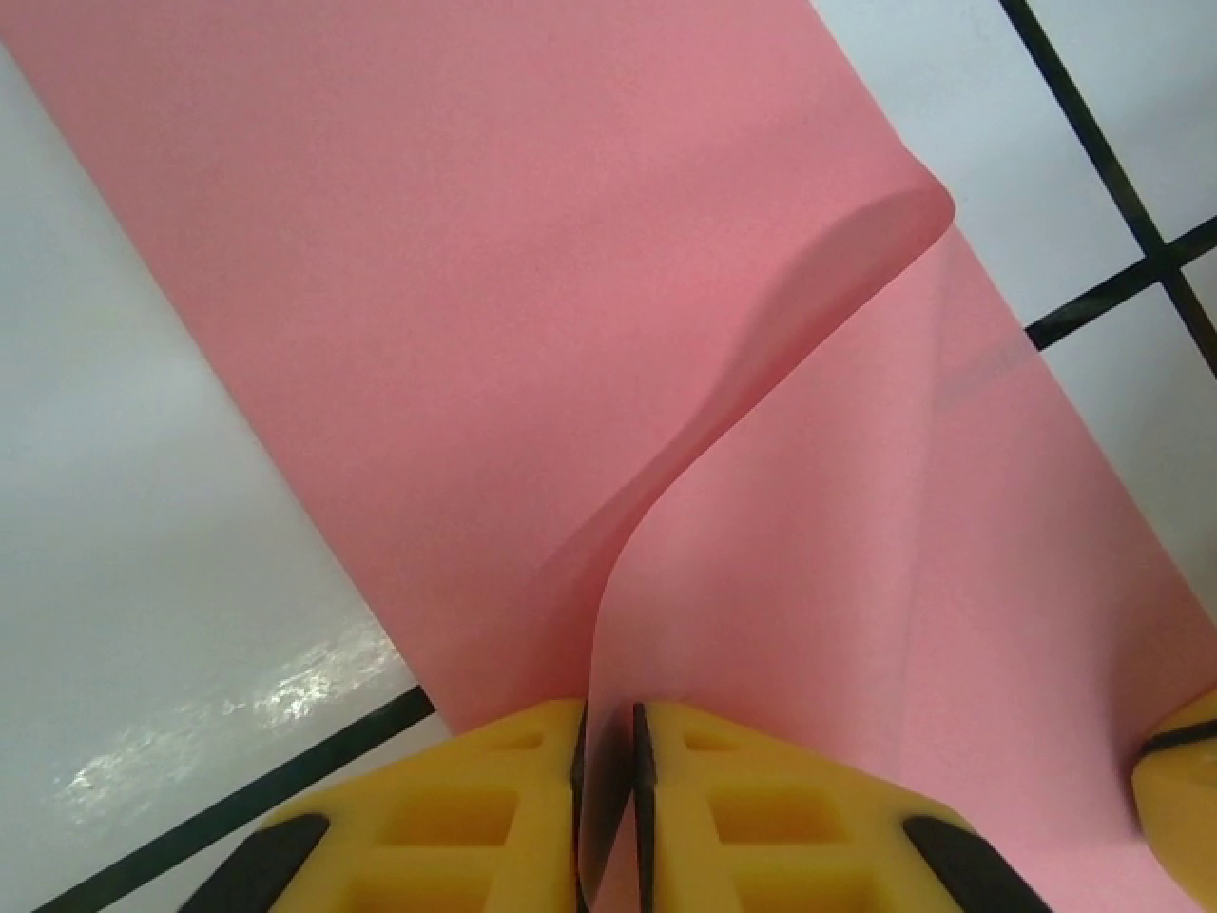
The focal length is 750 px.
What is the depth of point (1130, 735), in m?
0.10
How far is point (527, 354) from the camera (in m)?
0.10
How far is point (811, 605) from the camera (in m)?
0.09
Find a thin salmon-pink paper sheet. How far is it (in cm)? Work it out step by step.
Pixel: (632, 366)
Opposite edges: (369, 601), (949, 224)
Size in the image = √((949 - 369)² + (601 - 224)²) = 692 px
Actual size ≈ 9.3 cm
Distance = focal length · actual size / size in the image = 750 · 9.3 / 692 = 10.1 cm
